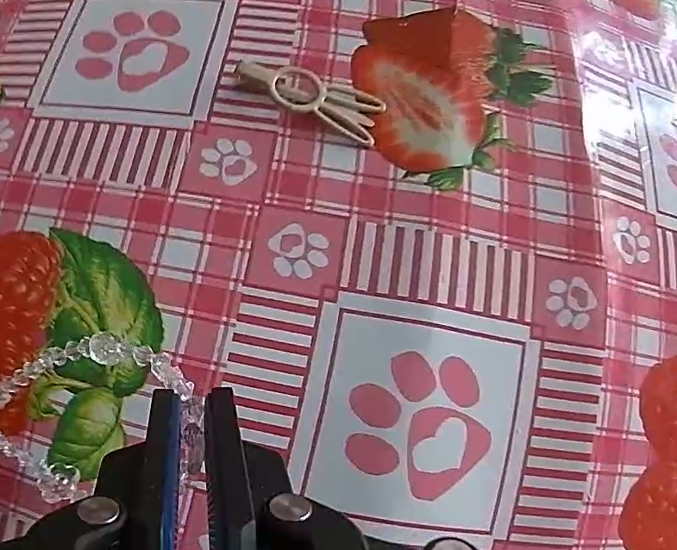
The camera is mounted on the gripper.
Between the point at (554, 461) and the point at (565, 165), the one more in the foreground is the point at (554, 461).
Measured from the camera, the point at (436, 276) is 0.173 metres away.
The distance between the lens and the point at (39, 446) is 0.145 metres.
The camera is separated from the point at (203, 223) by 0.172 metres.
